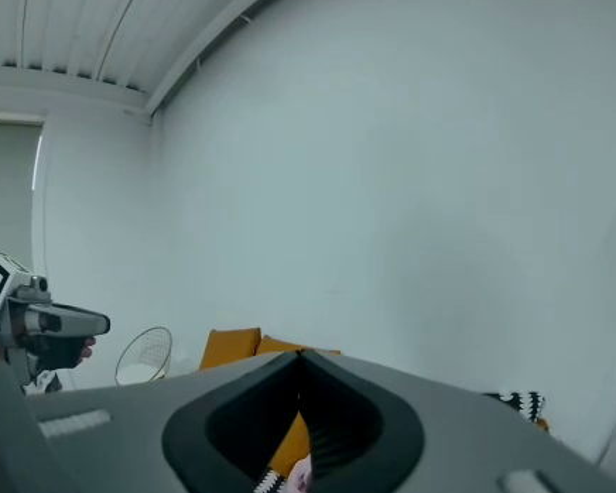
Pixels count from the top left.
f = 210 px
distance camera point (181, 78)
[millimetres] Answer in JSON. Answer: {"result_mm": 1634}
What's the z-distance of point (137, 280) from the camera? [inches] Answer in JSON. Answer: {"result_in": 69.0}
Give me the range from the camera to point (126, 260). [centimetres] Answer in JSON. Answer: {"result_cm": 169.0}
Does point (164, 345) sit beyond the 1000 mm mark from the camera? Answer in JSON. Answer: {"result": true}
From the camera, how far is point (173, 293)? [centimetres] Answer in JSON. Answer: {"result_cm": 181.9}
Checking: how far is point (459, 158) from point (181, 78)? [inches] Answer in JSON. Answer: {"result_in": 98.0}
